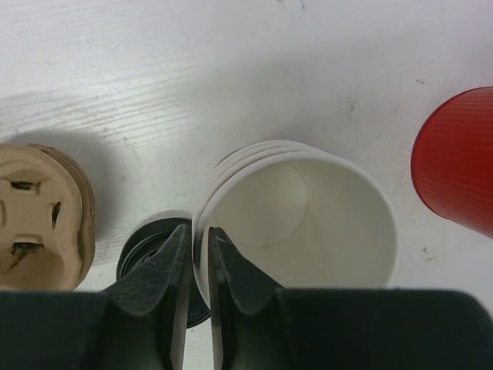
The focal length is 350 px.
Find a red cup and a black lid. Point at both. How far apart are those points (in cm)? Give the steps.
Red cup: pixel (457, 156), depth ≈ 22.7 cm
Black lid: pixel (146, 249), depth ≈ 26.0 cm
Difference across the image ≈ 21.9 cm
Depth difference = 26.0 − 22.7 = 3.3 cm
Straight-line distance = √(difference across the image² + depth difference²) = √(21.9² + 3.3²) = 22.1 cm
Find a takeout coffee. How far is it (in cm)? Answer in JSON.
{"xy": [314, 214], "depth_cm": 21.5}
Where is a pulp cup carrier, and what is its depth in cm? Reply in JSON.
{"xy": [3, 214], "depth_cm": 24.6}
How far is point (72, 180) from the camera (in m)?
0.204
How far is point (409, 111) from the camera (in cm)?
26.3
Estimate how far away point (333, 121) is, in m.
0.263
